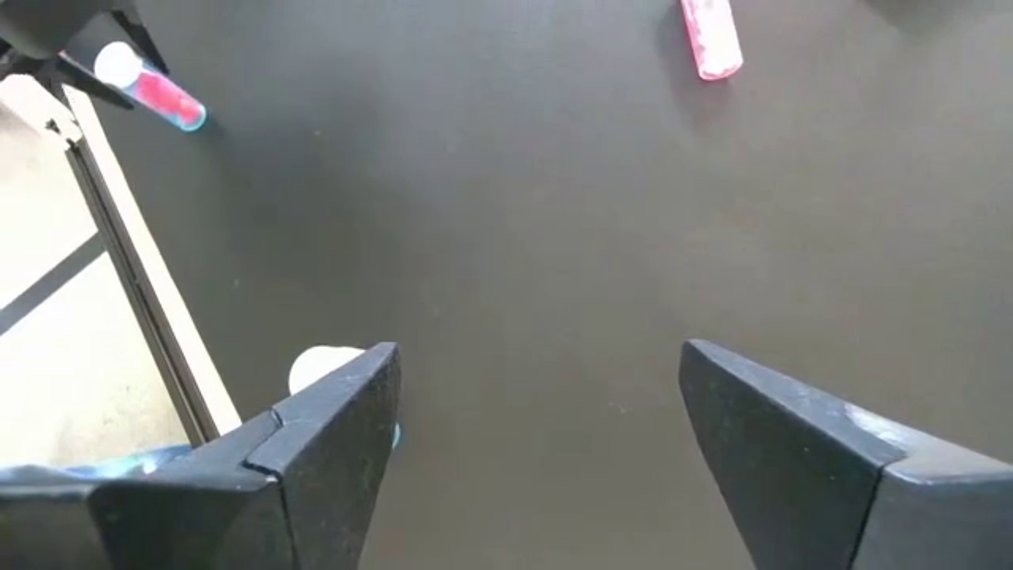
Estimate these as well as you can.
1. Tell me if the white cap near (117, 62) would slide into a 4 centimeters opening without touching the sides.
Yep
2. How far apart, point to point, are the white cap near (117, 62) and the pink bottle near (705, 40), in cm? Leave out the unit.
33.5
